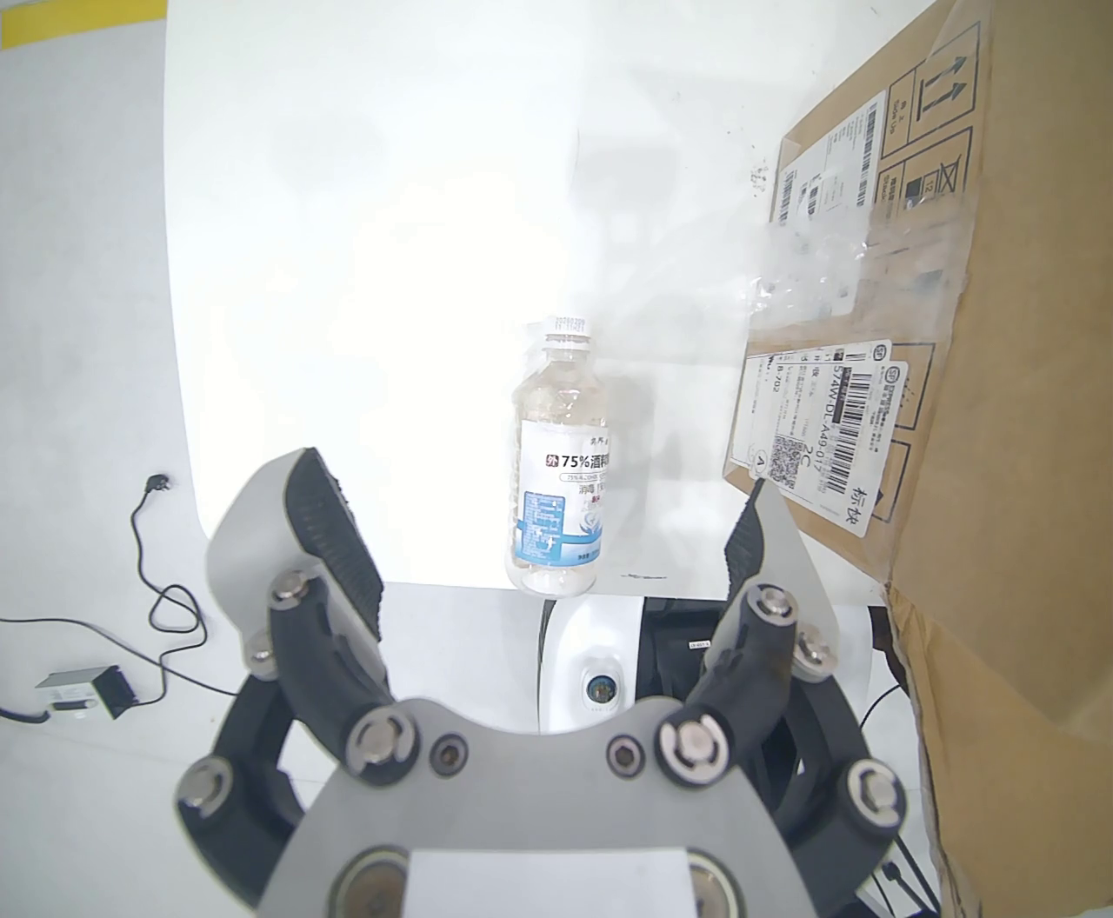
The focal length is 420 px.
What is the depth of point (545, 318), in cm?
28.8
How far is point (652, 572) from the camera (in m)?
0.34
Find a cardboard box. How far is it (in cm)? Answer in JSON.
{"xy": [983, 310], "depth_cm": 12.2}
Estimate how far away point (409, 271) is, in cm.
28.0
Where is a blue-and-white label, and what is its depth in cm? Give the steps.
Position in the image: (562, 463)
Edges: (557, 566), (566, 425)
Size in pixels = √((566 − 557)² + (566 − 425)²) = 141 px
True size ≈ 8.9 cm
Depth = focal length × true size / size in pixels = 420 × 8.9 / 141 = 26.5 cm
